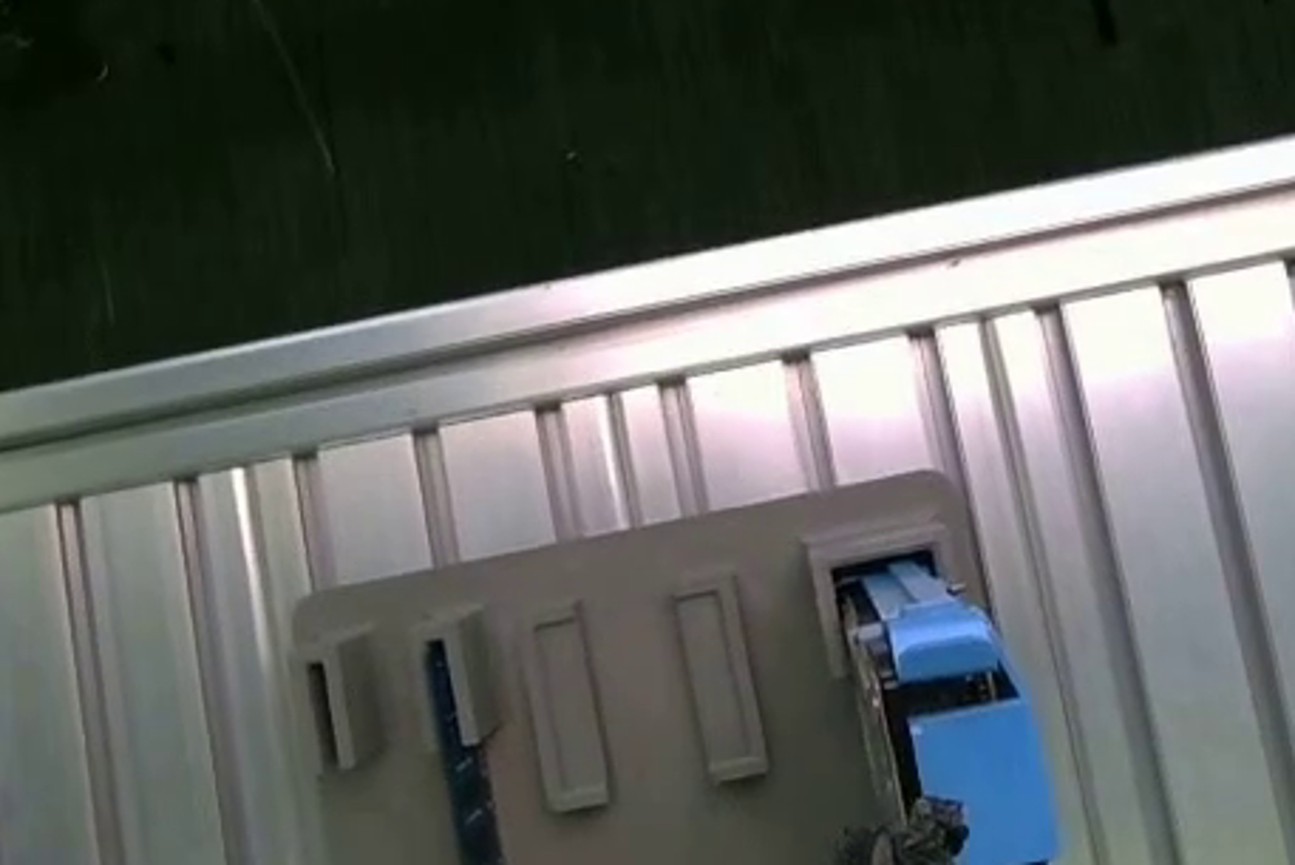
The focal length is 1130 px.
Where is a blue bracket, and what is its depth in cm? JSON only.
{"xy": [976, 752], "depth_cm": 18.4}
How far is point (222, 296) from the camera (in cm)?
115.4
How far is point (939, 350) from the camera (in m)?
0.34
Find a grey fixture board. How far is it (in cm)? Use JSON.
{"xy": [661, 710], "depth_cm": 32.7}
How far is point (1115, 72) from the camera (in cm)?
113.1
